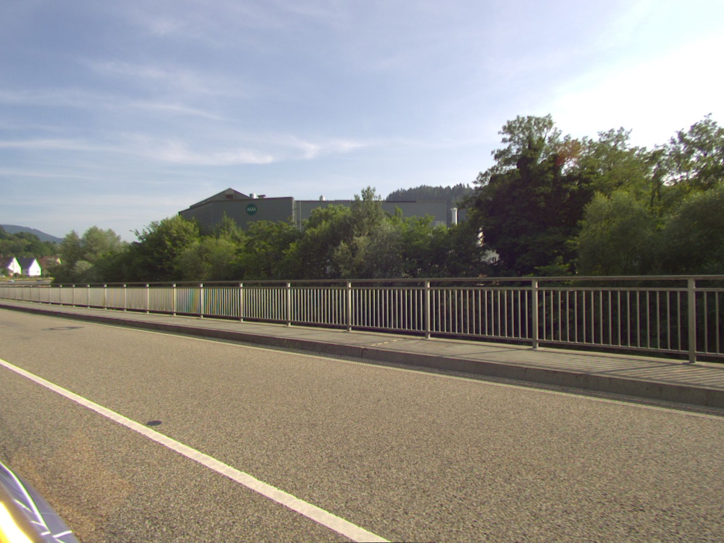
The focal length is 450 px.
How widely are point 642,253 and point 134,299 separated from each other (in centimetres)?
2778

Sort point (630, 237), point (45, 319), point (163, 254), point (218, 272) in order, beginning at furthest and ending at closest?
point (163, 254), point (218, 272), point (630, 237), point (45, 319)

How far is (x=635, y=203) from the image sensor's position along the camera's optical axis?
90.0ft

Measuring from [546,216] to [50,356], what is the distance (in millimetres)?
34543

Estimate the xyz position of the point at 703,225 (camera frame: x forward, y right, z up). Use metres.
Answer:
(24.16, 18.97, 2.49)

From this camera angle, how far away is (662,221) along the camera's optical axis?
30110 millimetres

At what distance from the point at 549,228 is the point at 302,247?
23553mm

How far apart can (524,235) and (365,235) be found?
15.0 m

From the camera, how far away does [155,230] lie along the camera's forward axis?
75349 mm

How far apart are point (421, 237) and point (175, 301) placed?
26761 millimetres

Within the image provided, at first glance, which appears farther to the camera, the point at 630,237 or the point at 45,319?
the point at 630,237

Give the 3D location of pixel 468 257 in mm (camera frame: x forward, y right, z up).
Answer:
(34867, 8346, 1051)

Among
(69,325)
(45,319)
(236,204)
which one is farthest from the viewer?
(236,204)

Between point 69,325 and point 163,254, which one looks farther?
point 163,254

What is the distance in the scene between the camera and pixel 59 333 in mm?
13424

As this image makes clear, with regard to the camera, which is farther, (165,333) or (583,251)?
(583,251)

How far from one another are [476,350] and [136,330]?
84.0 ft

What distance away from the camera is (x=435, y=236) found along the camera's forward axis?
4030 centimetres

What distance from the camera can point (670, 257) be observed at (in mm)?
25140

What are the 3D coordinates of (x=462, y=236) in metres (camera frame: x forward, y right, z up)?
(35.57, 8.04, 2.69)

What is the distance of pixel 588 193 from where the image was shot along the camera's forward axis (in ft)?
112

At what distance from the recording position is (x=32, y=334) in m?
13.6

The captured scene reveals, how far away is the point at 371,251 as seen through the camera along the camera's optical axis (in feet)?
124
